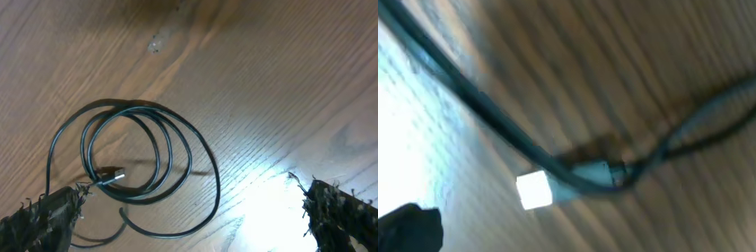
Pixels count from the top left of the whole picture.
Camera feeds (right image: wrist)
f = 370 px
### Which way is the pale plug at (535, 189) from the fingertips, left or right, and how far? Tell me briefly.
Taken left-right from the claw, the pale plug at (535, 189) is located 1.2 in left.

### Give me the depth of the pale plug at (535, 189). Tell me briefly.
The range from the camera to the pale plug at (535, 189) is 6.3 in.

